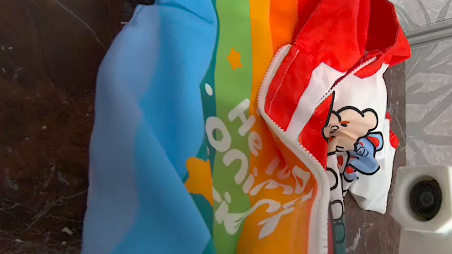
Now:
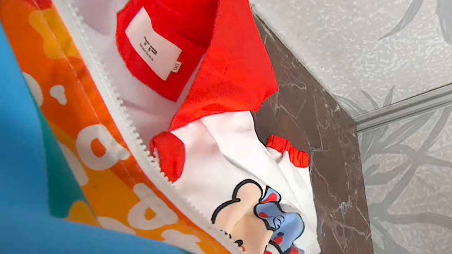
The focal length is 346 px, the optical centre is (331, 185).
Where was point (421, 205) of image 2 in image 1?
out of view
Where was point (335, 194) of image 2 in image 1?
hidden
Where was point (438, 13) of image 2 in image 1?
out of view
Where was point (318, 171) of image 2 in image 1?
hidden
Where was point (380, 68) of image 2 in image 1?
out of view
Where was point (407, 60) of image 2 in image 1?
out of view
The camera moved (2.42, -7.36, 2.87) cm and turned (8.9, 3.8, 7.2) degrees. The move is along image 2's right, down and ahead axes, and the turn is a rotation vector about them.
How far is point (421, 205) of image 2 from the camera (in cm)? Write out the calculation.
Same point in image 1: out of view, so can't triangulate
Depth ≈ 80.7 cm
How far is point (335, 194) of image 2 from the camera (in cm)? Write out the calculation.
Same point in image 1: hidden, so can't triangulate
Depth ≈ 62.1 cm
